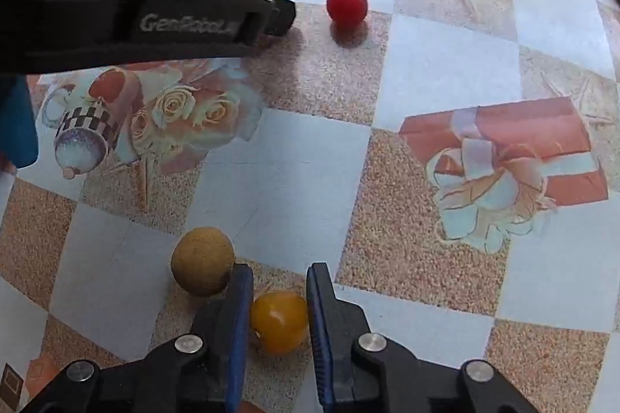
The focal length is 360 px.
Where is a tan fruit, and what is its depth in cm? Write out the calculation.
Location: (203, 254)
Edge pixels: (190, 294), (213, 228)
Size in pixels = √((213 − 190)² + (294 − 228)²) = 70 px
Real size ≈ 2.7 cm
Depth = focal length × real size / size in pixels = 360 × 2.7 / 70 = 13.9 cm
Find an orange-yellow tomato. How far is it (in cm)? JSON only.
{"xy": [278, 315], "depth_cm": 11.3}
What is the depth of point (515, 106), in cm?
13.0
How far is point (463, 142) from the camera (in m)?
0.132
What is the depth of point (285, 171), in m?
0.145
